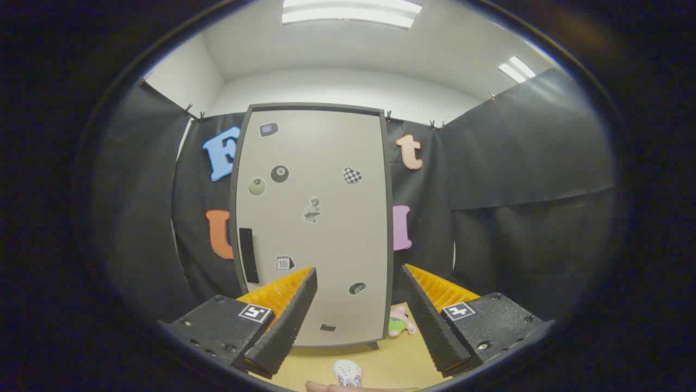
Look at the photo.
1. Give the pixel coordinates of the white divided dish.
I can't tell, because I don't see any white divided dish.
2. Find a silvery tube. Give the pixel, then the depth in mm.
This photo doesn't show any silvery tube.
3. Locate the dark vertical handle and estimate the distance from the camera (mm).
<248, 254>, 341 millimetres
